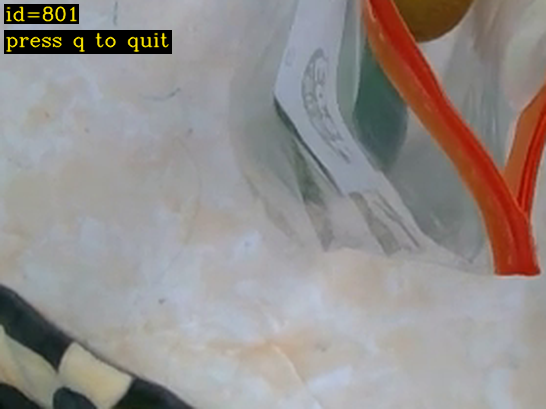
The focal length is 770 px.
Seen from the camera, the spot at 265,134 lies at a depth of 396 mm.
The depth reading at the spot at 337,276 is 408 mm.
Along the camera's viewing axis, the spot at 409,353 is 410 mm out.
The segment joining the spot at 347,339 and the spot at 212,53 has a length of 165 mm.
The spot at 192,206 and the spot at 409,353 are 137 mm apart.
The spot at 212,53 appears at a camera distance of 398 mm.
